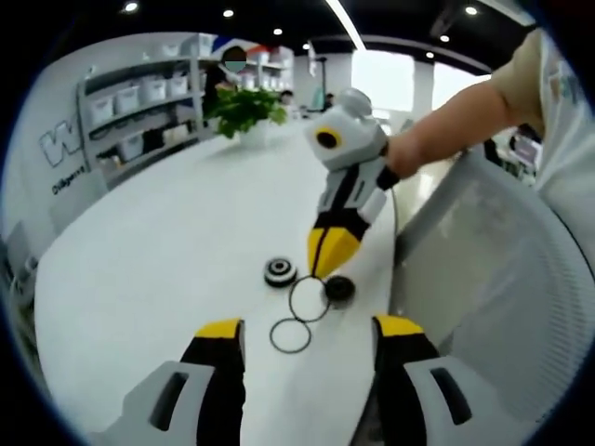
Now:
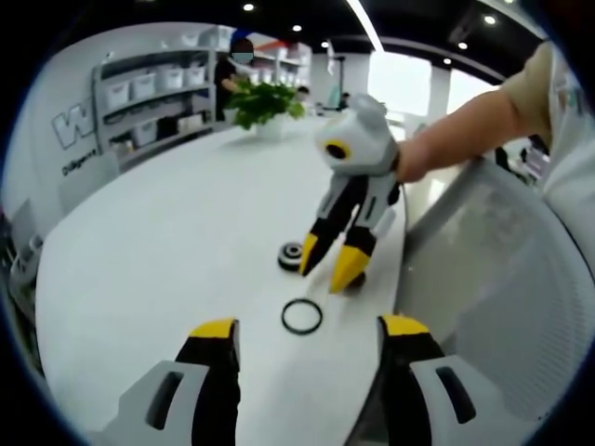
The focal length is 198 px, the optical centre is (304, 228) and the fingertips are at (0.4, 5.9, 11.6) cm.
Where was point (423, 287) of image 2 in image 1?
[418, 290]
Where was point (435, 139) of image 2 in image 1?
[424, 132]
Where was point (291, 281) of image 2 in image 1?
[278, 299]
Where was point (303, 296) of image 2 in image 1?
[291, 315]
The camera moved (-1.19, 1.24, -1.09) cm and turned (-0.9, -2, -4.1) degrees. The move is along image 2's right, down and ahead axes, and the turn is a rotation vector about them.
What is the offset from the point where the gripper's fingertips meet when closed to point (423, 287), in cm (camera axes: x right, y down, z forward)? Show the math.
In image 1: (418, 290)
Lens distortion: too large to triangulate
Depth by eye: about 25.3 cm
Right of the camera: about 18.1 cm
Down from the camera: about 9.0 cm
Offset = (right, down, depth) - fingertips = (18.1, 9.0, 25.3) - (0.4, 5.9, 11.6) = (17.7, 3.1, 13.7) cm
Between the fingers? no
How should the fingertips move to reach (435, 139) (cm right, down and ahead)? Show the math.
In image 1: (424, 132)
Lens distortion: too large to triangulate
Depth by eye: about 20.3 cm
Right of the camera: about 17.6 cm
Down from the camera: about -11.9 cm
Offset = (right, down, depth) - fingertips = (17.6, -11.9, 20.3) - (0.4, 5.9, 11.6) = (17.2, -17.8, 8.7) cm
Between the fingers? no
